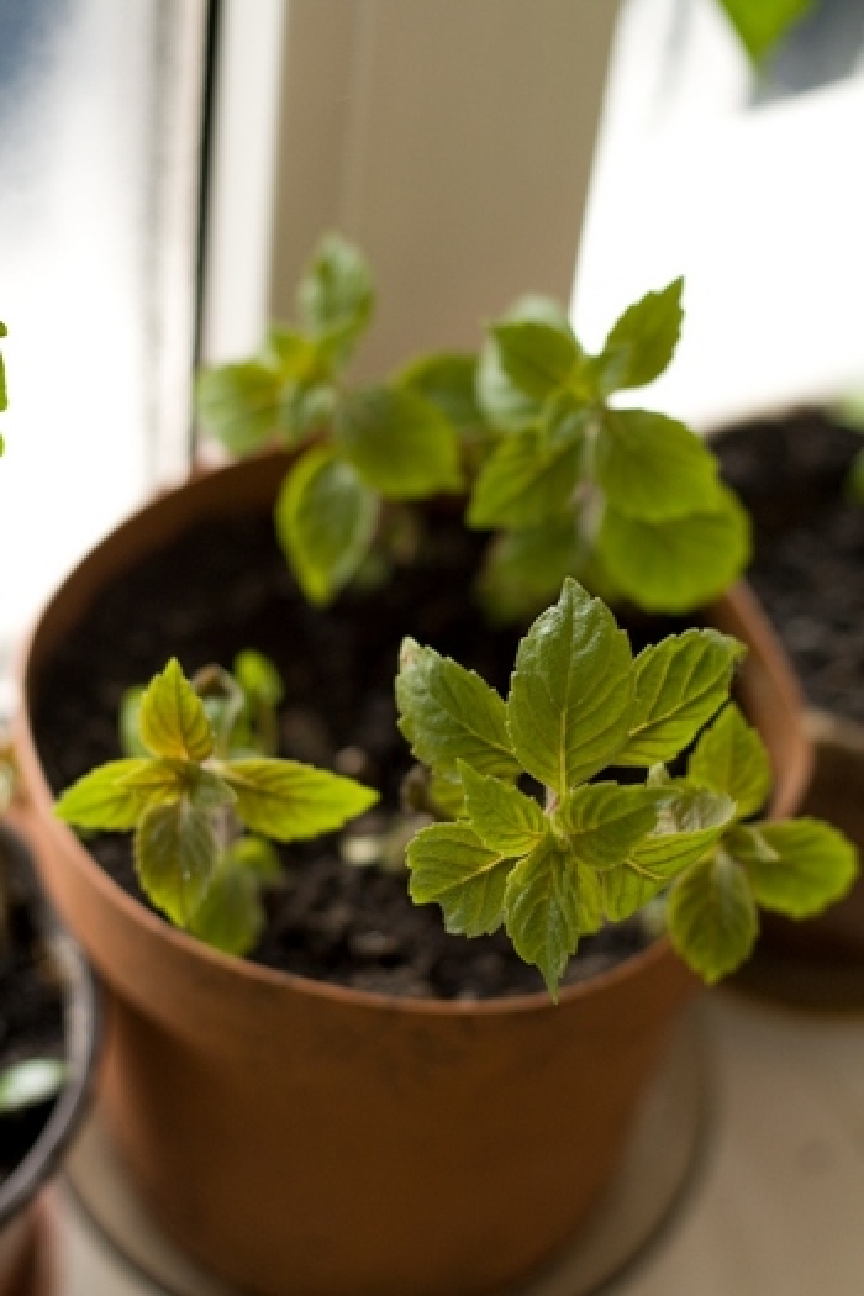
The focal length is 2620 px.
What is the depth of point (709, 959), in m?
0.48
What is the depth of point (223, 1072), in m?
0.60
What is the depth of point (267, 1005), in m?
0.57
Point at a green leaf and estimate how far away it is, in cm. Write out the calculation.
Position in the image: (571, 692)
Edge pixels: (559, 793), (583, 591)
Apparent span = sqrt((583 - 559)^2 + (793 - 591)^2) = 203 px
Physical span: about 3.3 cm
Distance = focal length * physical span / apparent span = 2620 * 3.3 / 203 = 42.6 cm
